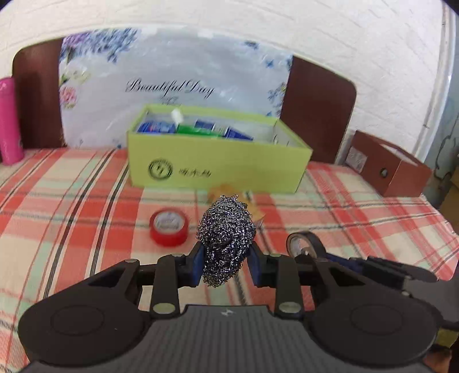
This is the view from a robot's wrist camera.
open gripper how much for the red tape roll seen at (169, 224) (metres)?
Somewhere near 0.044 m.
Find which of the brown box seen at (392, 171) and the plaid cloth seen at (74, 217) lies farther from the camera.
The farther one is the brown box.
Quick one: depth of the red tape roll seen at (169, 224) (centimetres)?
Roughly 24.0 cm from the viewpoint.
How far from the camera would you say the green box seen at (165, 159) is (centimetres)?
28.7 cm, roughly.
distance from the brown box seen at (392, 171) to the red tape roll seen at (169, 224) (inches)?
They're about 19.9 in apart.
